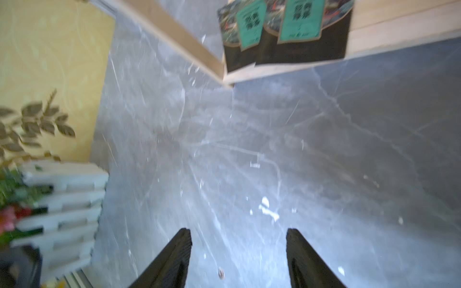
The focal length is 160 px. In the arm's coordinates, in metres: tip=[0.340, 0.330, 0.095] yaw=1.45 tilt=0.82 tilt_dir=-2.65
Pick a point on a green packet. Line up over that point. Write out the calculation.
Green packet: at (240, 16)
Spot straight below the gripper: (280, 210)
Error right in the image ~ -0.027 m
Error up in the image ~ 0.202 m
Image right, in the arm's axes = (cos(yaw), sin(yaw)) = (cos(1.45), sin(1.45)) = (0.121, 0.993)
Image up, in the arm's axes = (-sin(yaw), cos(yaw)) = (-0.993, 0.121)
Move = error right * image right + error up * image up = -0.027 * (0.121, 0.993) + 0.202 * (-0.993, 0.121) = (-0.204, -0.002) m
Goal = tip + move = (0.340, 0.330) + (-0.204, -0.002) = (0.136, 0.328) m
Length of the move = sqrt((-0.204)**2 + (-0.002)**2) = 0.204 m
Already lined up (within 0.02 m)? 0.204 >= 0.02, so no
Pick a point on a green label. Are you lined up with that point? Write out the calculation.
Green label: at (301, 25)
Spot straight below the gripper: (280, 210)
Error right in the image ~ 0.036 m
Error up in the image ~ 0.162 m
Image right, in the arm's axes = (cos(yaw), sin(yaw)) = (cos(1.45), sin(1.45)) = (0.121, 0.993)
Image up, in the arm's axes = (-sin(yaw), cos(yaw)) = (-0.993, 0.121)
Move = error right * image right + error up * image up = 0.036 * (0.121, 0.993) + 0.162 * (-0.993, 0.121) = (-0.157, 0.055) m
Goal = tip + move = (0.340, 0.330) + (-0.157, 0.055) = (0.183, 0.385) m
Length of the move = sqrt((-0.157)**2 + 0.055**2) = 0.166 m
Lined up (within 0.02 m)? 0.166 >= 0.02, so no
